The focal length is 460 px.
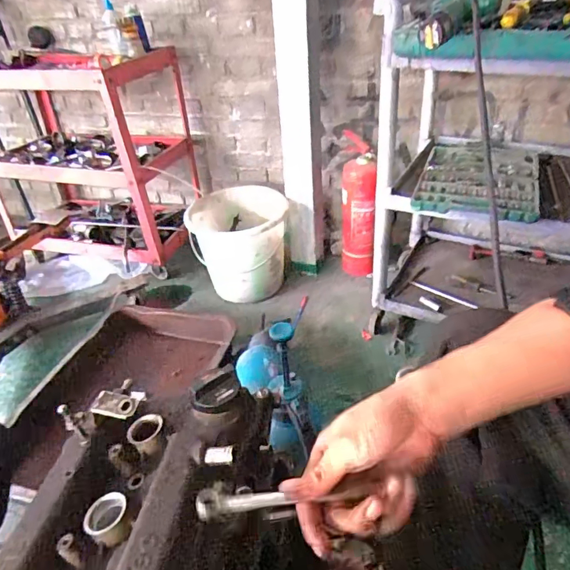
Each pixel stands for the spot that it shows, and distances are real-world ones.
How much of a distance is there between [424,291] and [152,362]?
0.825 meters

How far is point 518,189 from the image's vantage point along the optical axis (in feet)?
3.570

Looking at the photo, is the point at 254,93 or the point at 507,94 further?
the point at 254,93

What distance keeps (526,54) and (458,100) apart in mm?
667

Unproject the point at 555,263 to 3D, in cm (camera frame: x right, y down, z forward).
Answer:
(85.5, -6.7, 144.6)

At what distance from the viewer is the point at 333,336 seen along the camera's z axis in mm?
1449

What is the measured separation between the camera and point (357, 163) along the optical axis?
1.517 meters

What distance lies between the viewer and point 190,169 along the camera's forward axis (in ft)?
5.558

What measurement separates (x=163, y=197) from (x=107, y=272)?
1.380 feet

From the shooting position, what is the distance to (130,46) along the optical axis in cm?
135.2

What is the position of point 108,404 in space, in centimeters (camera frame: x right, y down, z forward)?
(-16.5, 11.2, 42.9)

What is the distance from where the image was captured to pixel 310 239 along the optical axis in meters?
1.649

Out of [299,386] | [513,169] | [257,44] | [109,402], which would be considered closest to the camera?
[109,402]

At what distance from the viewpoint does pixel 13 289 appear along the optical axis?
4.714ft

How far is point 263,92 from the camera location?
164.9 cm

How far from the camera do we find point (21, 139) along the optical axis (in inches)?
81.94

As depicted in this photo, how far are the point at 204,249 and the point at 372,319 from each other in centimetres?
55.9

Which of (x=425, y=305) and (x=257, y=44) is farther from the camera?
(x=257, y=44)

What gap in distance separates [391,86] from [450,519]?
88.2 centimetres

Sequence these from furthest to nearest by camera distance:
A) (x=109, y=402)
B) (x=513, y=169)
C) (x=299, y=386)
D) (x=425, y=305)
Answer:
(x=425, y=305), (x=513, y=169), (x=299, y=386), (x=109, y=402)

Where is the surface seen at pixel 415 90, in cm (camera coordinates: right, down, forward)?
(43.3, -64.7, 152.2)

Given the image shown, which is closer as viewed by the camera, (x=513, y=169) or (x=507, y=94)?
(x=513, y=169)

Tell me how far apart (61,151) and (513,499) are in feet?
5.641
